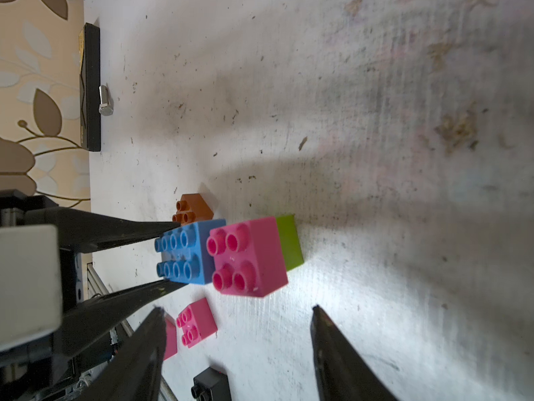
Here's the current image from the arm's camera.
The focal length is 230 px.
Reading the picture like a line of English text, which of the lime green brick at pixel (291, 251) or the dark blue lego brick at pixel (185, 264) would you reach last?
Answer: the lime green brick
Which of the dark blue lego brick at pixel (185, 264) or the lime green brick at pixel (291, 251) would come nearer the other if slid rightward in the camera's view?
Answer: the dark blue lego brick
